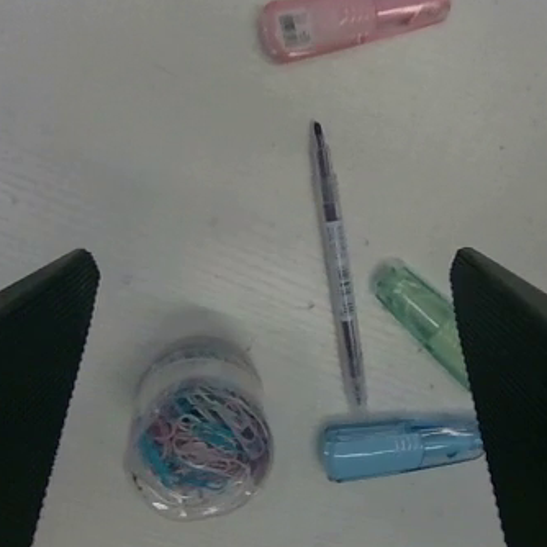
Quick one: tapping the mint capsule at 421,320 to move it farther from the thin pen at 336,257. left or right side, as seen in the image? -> Left
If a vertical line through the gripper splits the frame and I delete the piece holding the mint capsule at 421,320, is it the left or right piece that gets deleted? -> Right
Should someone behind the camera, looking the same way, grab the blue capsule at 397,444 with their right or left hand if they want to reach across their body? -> Left
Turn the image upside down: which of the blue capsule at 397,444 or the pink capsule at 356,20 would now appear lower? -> The pink capsule
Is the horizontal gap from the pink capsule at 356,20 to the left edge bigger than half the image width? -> Yes
